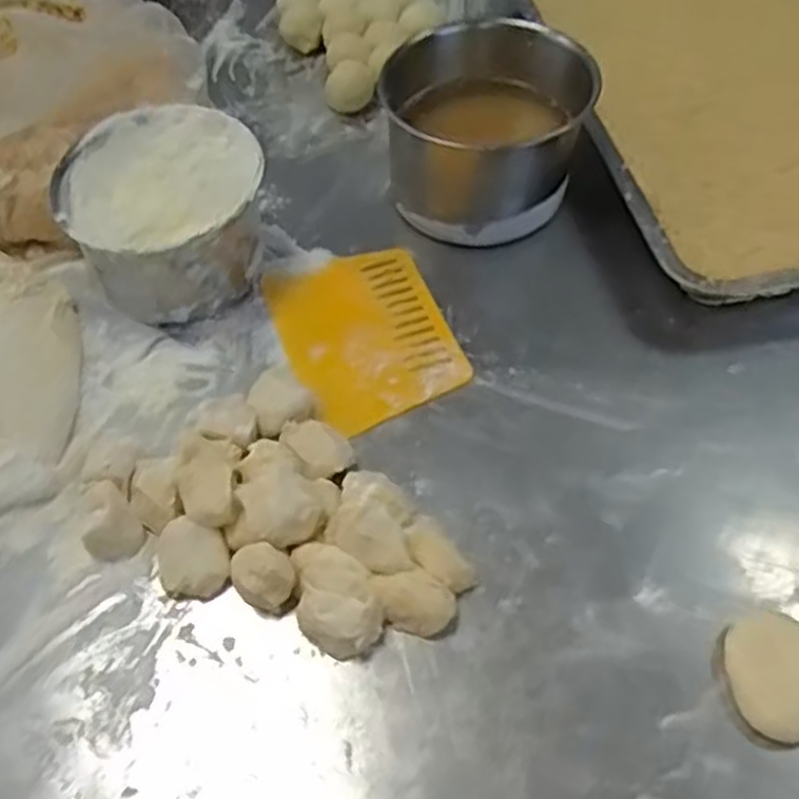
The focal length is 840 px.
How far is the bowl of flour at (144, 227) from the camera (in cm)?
64.1
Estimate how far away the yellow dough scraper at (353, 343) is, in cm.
61.6
